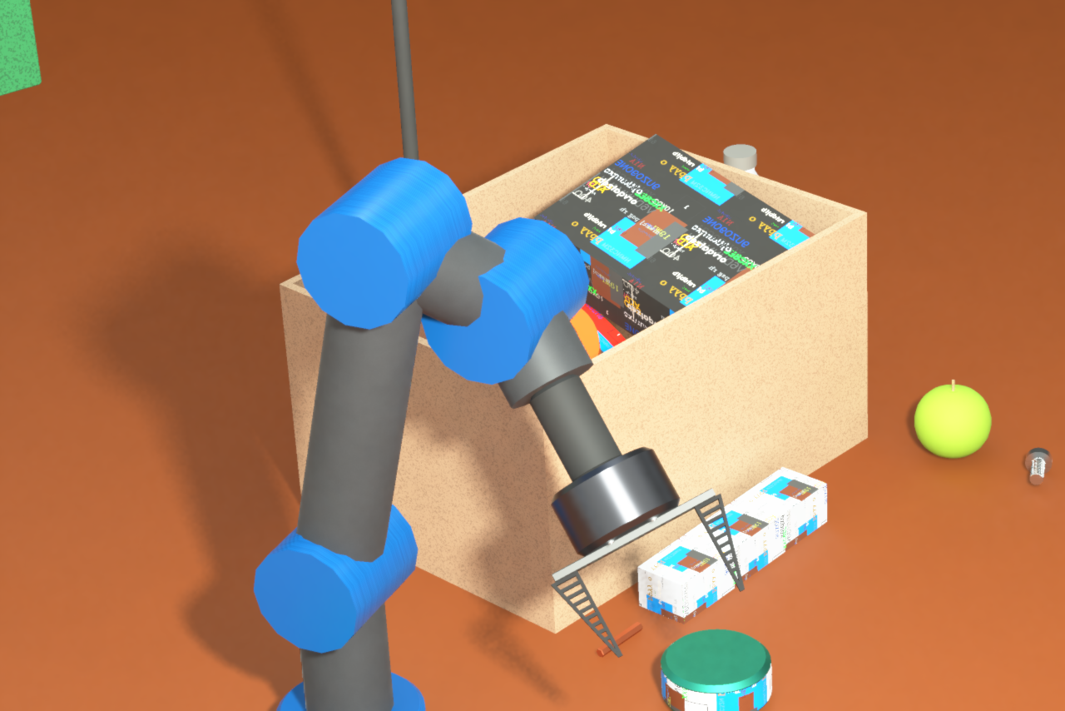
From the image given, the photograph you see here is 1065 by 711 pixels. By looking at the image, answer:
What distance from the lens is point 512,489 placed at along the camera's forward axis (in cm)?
249.2

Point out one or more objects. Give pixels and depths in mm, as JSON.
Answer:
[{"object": "can", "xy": [716, 672], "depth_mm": 2404}]

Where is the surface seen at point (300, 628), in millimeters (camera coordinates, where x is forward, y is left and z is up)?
(2309, 170, -200)

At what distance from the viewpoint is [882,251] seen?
10.133 ft

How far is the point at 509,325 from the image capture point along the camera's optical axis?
218.9 centimetres

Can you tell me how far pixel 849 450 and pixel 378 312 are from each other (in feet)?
2.400

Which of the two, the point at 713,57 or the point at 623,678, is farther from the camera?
the point at 713,57

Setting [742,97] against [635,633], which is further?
[742,97]

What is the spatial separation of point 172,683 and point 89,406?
0.474 m

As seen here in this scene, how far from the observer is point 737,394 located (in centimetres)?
260.9

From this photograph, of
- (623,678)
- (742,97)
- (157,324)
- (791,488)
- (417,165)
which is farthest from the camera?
(742,97)

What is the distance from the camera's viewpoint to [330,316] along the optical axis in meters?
2.190

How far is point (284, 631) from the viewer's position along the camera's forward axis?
91.27 inches

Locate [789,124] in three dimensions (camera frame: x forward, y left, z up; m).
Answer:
(3.362, -0.274, 0.246)

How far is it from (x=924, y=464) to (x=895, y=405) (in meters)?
0.107

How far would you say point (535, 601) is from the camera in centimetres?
252.8

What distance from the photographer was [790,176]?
324.8 cm

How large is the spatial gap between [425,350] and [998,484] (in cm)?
53.1
